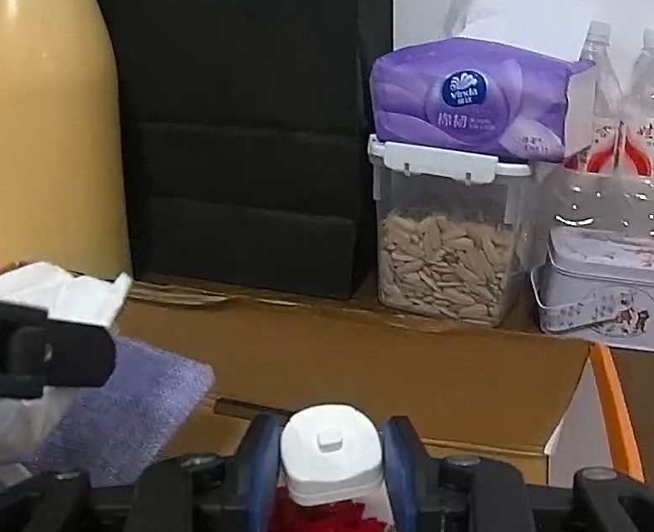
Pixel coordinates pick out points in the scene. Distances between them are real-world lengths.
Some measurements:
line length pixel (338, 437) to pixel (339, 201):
0.341 m
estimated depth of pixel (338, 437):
0.132 m
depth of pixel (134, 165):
0.512 m
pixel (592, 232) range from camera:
0.457 m
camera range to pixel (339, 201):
0.462 m
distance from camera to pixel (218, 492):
0.094 m
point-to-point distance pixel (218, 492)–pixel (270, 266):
0.404 m
